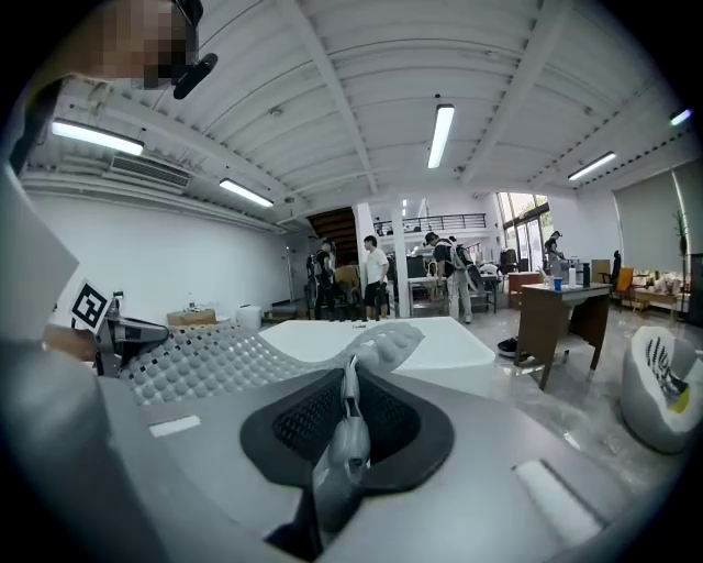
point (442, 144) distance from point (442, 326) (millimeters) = 2120
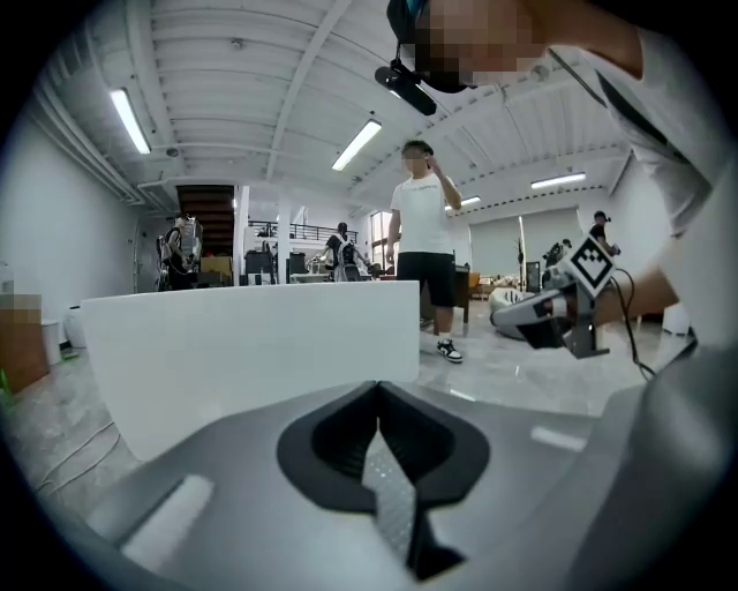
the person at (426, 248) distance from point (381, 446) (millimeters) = 1047
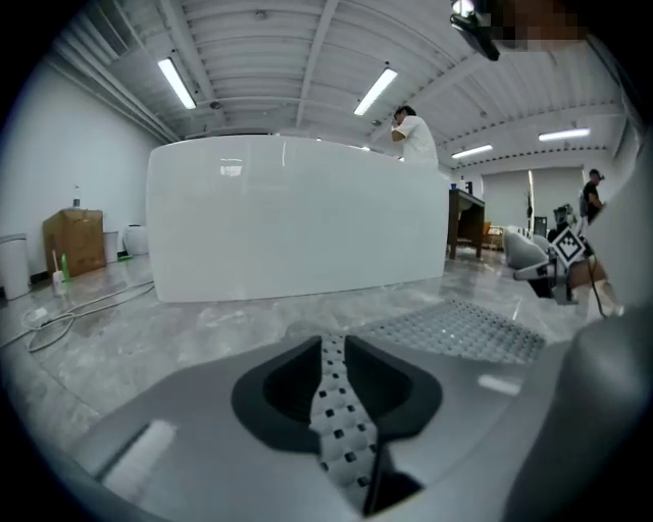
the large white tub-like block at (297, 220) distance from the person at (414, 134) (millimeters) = 1388
